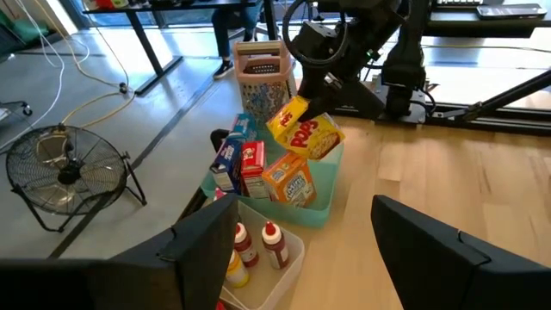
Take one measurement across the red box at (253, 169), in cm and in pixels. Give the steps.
Physical size ≈ 10.2 cm
Edges: (252, 142), (255, 197)
Size in pixels = √((255 - 252)² + (197 - 142)²) = 55 px
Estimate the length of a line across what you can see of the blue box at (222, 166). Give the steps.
Physical size ≈ 5.1 cm
Edges: (210, 166), (239, 166)
Size in pixels = 239 - 210 = 29 px
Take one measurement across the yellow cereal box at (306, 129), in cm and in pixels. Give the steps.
Physical size ≈ 8.3 cm
Edges: (286, 148), (324, 113)
Size in pixels = √((324 - 286)² + (148 - 113)²) = 52 px
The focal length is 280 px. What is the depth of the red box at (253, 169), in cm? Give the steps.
Depth = focal length × physical size / size in pixels = 280 × 10.2 / 55 = 51.9 cm
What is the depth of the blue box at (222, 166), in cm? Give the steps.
Depth = focal length × physical size / size in pixels = 280 × 5.1 / 29 = 49.2 cm
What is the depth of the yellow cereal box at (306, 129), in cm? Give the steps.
Depth = focal length × physical size / size in pixels = 280 × 8.3 / 52 = 44.7 cm
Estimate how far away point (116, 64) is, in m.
3.399
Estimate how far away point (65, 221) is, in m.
1.691
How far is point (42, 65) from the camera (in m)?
3.705
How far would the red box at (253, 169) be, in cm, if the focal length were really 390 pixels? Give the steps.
Depth = focal length × physical size / size in pixels = 390 × 10.2 / 55 = 72.3 cm
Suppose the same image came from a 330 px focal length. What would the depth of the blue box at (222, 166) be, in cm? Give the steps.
Depth = focal length × physical size / size in pixels = 330 × 5.1 / 29 = 58.0 cm
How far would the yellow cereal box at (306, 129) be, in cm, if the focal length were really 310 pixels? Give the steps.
Depth = focal length × physical size / size in pixels = 310 × 8.3 / 52 = 49.5 cm
